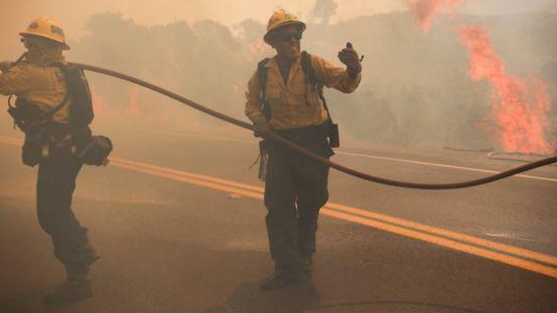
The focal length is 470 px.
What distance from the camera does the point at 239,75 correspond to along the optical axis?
22979mm

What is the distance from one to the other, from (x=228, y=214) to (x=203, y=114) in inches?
538

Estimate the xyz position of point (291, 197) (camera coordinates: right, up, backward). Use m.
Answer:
(0.11, -0.33, -3.91)

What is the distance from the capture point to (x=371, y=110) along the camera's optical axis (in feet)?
82.4

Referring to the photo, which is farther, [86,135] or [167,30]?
[167,30]

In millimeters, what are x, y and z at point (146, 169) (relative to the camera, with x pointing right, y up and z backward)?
(-2298, -229, -8211)

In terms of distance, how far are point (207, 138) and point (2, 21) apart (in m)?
25.5

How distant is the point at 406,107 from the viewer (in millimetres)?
35499

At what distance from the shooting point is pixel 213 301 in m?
3.57

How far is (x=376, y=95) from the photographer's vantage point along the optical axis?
35.0 metres

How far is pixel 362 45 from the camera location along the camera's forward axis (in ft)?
197

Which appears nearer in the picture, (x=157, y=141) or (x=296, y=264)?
(x=296, y=264)

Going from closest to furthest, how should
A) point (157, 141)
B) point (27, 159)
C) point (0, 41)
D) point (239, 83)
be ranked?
point (27, 159) < point (157, 141) < point (239, 83) < point (0, 41)

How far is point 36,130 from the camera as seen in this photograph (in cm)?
363

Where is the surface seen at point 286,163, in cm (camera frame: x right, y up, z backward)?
(7, -6, -390)

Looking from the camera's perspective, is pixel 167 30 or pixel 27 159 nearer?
pixel 27 159

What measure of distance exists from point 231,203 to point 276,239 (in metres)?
2.35

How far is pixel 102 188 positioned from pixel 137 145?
396 cm

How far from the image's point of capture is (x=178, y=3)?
126ft

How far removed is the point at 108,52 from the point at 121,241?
795 inches

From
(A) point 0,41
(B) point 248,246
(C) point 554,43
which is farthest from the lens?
(C) point 554,43

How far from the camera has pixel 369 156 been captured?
996 cm

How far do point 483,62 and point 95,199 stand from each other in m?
27.5
